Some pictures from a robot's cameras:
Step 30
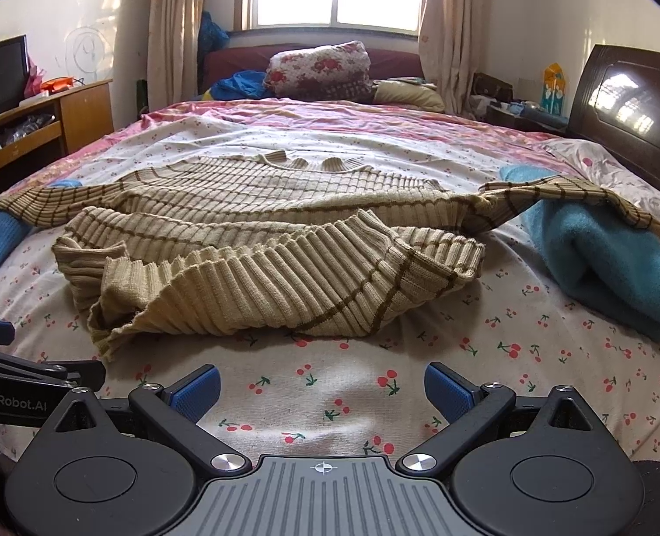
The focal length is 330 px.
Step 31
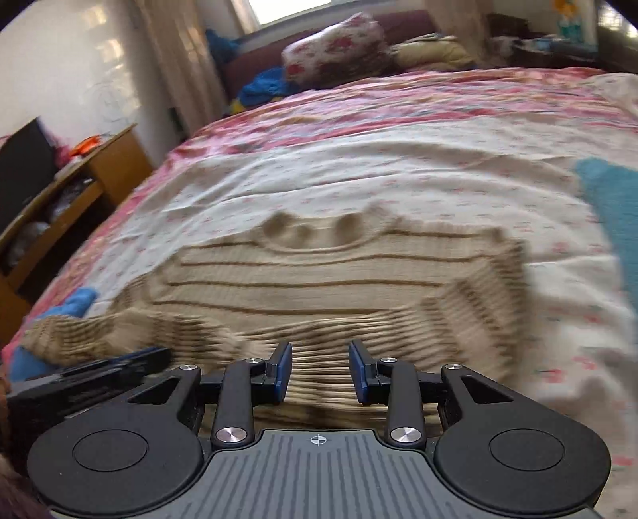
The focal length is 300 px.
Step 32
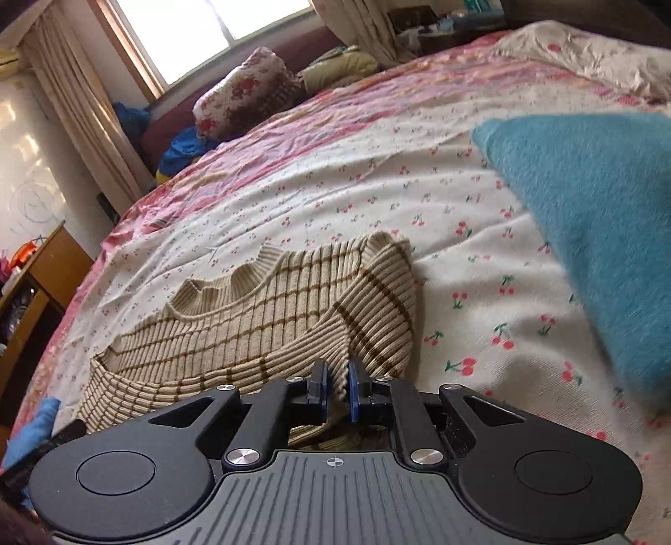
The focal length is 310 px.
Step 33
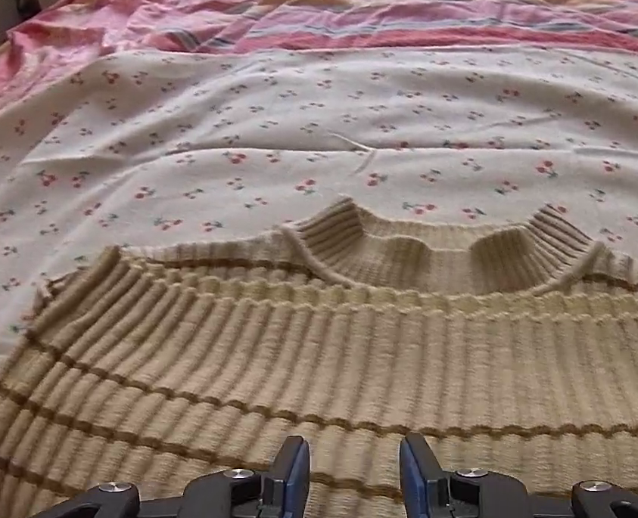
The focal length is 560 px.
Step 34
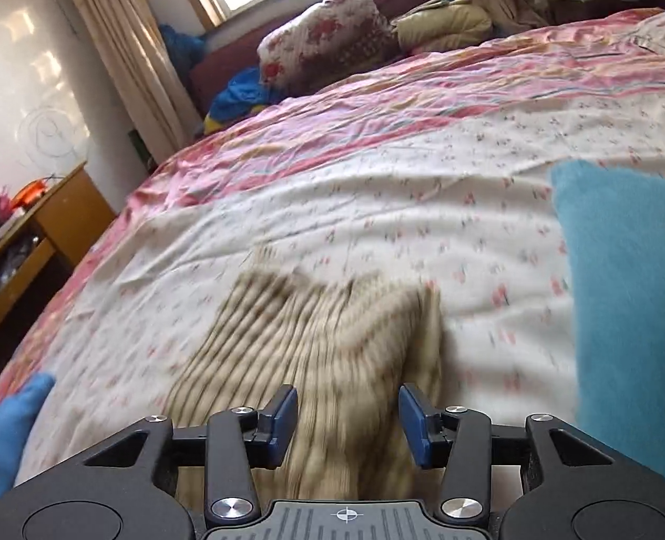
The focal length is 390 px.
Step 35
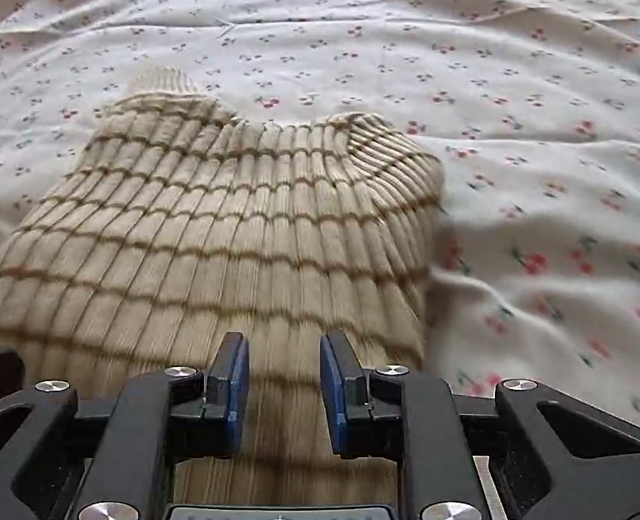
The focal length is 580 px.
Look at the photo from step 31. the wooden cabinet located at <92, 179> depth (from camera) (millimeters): 1029
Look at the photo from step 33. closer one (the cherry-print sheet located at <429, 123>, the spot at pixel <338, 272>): spot at pixel <338, 272>
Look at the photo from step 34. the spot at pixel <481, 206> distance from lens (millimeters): 373
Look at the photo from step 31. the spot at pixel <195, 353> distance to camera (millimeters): 219
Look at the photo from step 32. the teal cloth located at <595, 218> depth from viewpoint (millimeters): 115
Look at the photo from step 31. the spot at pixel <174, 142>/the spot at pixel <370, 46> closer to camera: spot at pixel <370, 46>
